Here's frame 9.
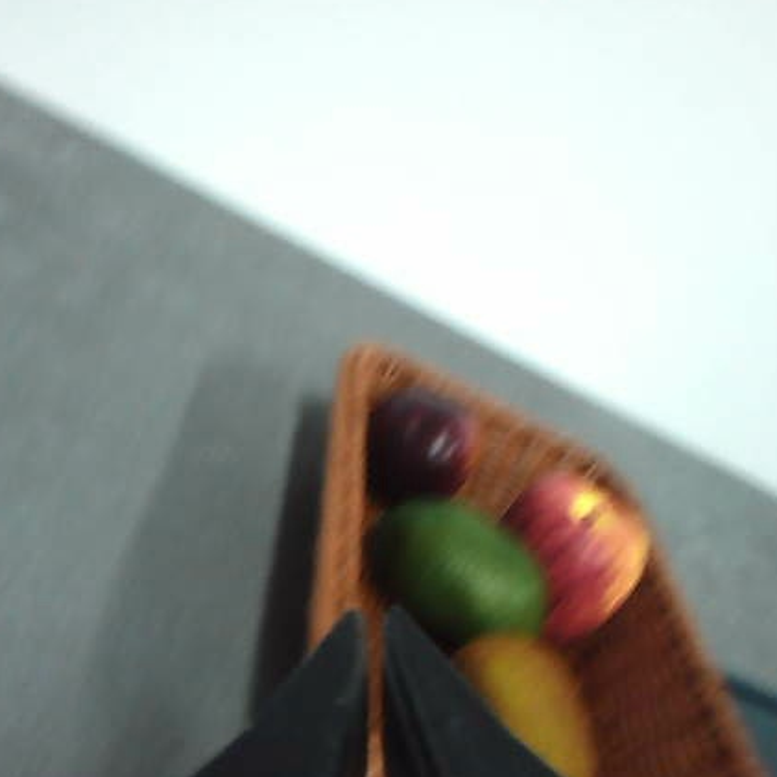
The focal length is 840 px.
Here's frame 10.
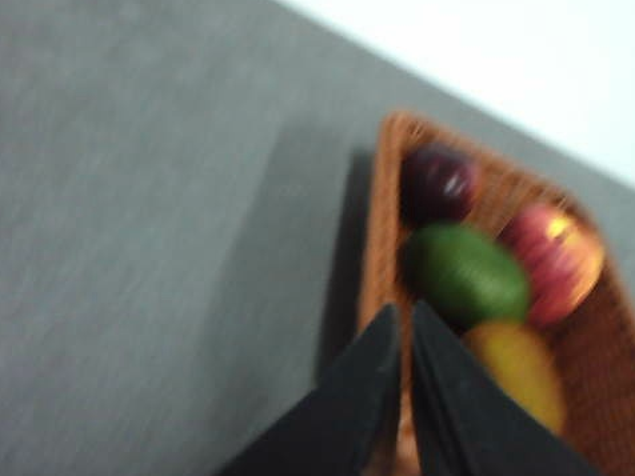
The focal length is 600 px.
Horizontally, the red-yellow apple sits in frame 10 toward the right.
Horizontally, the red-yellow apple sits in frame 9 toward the right.
